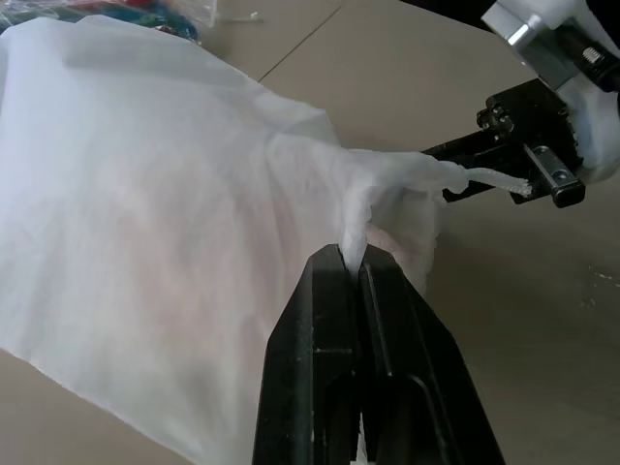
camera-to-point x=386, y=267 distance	8 cm
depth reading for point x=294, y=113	17 cm
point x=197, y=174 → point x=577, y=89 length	16 cm
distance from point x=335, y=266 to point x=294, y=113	11 cm
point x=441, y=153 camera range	20 cm
